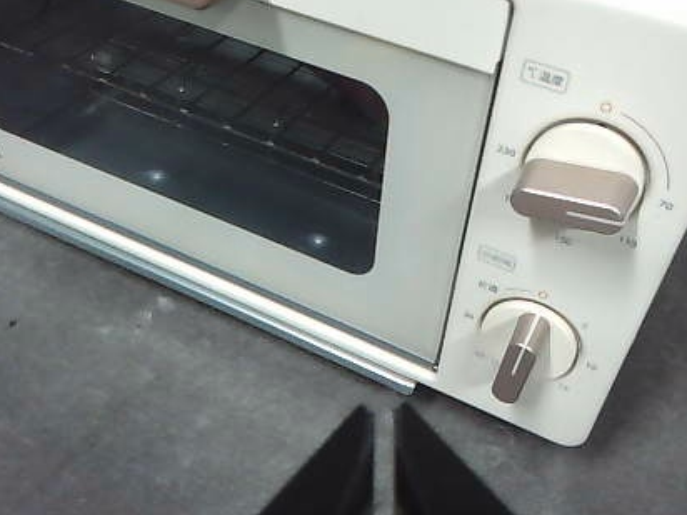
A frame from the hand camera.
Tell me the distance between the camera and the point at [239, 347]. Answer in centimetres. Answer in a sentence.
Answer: That's 36.3 cm.
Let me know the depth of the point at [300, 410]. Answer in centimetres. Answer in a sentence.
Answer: The depth is 33.8 cm.
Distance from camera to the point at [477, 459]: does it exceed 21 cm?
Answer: yes
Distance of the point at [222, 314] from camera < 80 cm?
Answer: yes
